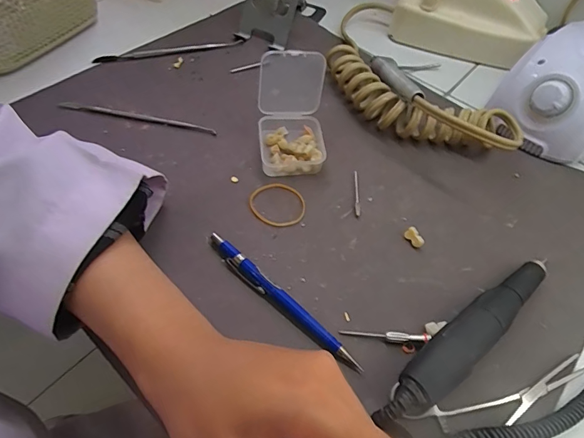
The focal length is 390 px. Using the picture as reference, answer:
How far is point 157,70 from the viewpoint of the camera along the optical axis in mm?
409

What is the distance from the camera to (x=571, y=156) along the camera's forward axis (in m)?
0.35

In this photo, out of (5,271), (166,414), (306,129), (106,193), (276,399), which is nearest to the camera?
(276,399)

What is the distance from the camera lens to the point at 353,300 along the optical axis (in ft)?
0.92

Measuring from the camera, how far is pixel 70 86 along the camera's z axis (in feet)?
1.26

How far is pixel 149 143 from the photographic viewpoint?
0.35m

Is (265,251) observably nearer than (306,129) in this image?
Yes

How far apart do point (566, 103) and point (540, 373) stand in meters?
0.23

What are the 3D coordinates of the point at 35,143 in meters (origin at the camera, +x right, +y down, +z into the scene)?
(-0.161, -0.047, 0.246)

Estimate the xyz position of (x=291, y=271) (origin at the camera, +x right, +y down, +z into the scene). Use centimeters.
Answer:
(0.0, 3.8, 28.5)

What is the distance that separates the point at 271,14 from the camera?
0.43 metres

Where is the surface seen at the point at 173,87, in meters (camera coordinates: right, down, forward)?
(-0.121, -0.134, 0.397)

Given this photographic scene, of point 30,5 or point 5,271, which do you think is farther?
point 30,5

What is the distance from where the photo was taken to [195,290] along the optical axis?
272 millimetres

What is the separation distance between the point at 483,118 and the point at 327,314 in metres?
0.23

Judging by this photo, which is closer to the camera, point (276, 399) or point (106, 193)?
point (276, 399)

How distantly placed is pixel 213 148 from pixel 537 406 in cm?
30.7

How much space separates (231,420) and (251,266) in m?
0.13

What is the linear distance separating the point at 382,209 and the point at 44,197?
0.24 meters

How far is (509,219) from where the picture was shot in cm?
32.2

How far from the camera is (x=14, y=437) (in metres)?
0.24

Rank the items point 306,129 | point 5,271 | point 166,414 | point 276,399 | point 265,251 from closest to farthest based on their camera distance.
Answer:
point 276,399 → point 166,414 → point 5,271 → point 265,251 → point 306,129

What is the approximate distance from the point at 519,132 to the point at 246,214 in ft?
0.80
